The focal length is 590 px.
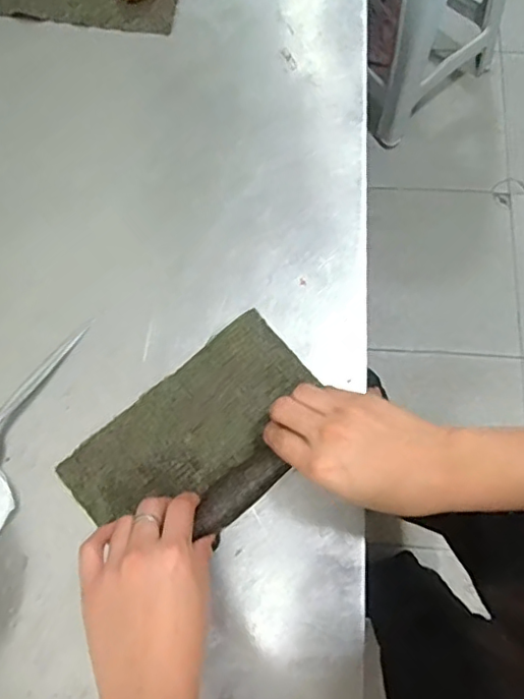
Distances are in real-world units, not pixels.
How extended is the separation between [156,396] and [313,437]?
0.453ft

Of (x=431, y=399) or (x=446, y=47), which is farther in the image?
(x=446, y=47)

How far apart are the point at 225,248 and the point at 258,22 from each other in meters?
0.234

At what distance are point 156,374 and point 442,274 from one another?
0.993 m

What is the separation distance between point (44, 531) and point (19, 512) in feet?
0.077

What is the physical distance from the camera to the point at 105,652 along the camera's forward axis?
0.335m

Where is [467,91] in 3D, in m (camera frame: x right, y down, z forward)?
(0.495, -0.623, 1.403)

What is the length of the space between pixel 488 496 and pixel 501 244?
1.098 meters

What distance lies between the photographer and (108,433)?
1.478 feet

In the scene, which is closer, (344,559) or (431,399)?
(344,559)

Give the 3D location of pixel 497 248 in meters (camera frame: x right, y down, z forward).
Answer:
(0.523, -0.225, 1.318)

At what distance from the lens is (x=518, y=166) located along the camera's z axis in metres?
1.366

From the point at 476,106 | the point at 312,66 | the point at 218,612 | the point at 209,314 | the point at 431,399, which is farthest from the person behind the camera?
the point at 476,106

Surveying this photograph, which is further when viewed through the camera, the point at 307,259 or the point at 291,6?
the point at 291,6

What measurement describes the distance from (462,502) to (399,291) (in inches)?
39.12

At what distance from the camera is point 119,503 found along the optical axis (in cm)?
44.1

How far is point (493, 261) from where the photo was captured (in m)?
1.313

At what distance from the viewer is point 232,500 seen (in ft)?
1.363

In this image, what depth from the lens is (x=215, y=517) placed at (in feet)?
1.352

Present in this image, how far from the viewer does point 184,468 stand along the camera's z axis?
17.62 inches

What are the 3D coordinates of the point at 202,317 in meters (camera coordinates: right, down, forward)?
(-0.048, -0.026, 0.482)

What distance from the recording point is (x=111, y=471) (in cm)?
44.3

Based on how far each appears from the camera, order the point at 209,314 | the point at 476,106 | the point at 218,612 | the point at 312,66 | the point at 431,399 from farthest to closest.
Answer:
1. the point at 476,106
2. the point at 431,399
3. the point at 312,66
4. the point at 209,314
5. the point at 218,612
